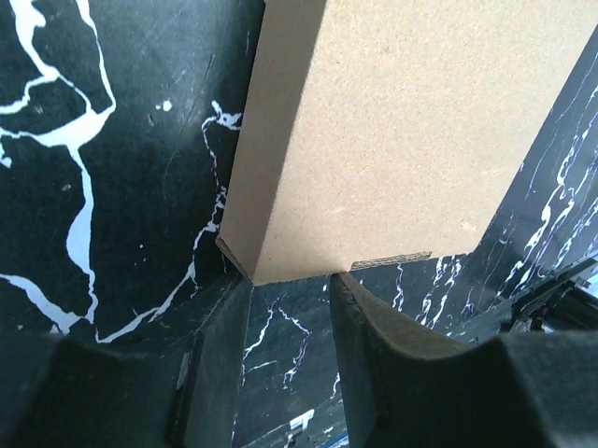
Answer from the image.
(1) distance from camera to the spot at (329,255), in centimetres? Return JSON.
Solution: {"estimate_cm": 12.4}
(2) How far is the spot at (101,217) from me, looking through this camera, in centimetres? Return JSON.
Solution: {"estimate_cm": 10.8}
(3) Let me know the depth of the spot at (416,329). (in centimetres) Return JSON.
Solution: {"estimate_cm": 8.1}
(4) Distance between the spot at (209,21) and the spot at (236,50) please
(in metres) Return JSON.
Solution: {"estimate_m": 0.011}
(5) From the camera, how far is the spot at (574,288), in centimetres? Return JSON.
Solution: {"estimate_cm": 44.4}
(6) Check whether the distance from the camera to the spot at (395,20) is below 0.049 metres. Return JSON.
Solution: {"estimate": false}
